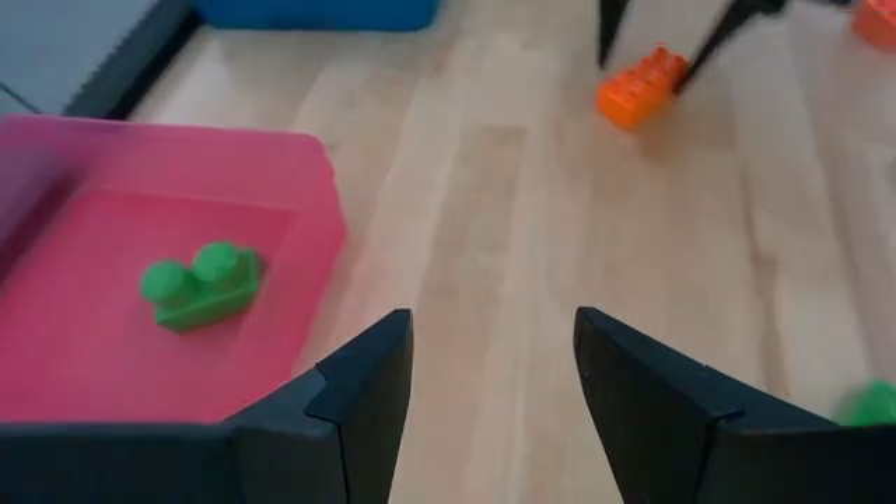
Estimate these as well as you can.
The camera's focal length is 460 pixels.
<question>How long would the orange brick at (633,95) be if I held it up to a ruler?
(A) 0.031 meters
(B) 0.294 meters
(C) 0.138 meters
(D) 0.065 meters</question>
<answer>(D)</answer>
<question>0.01 meters: is the orange brick at (633,95) wider than that?
(A) No
(B) Yes</question>
<answer>(B)</answer>
<question>How far off is the green block at (203,293) from the orange brick at (633,95)?
(A) 0.307 meters
(B) 0.503 meters</question>
<answer>(A)</answer>
